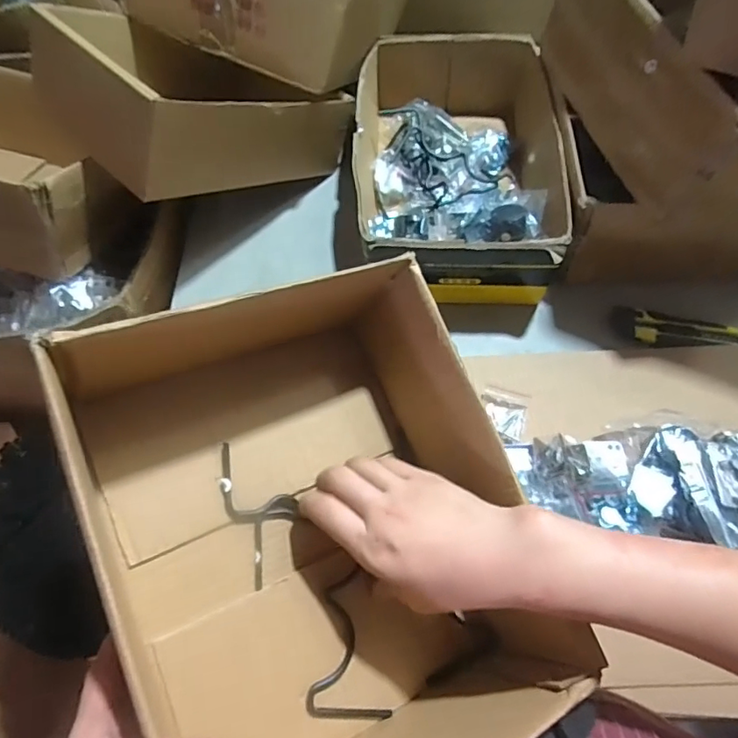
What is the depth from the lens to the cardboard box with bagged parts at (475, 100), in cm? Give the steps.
Edge pixels: (461, 34), (461, 303)
Physical size parallel to the image plane: about 34.3 cm
Size in pixels = 303 - 34 = 269 px
Focal length: about 520 px
Depth = focal length * physical size / size in pixels = 520 * 34.3 / 269 = 66.3 cm
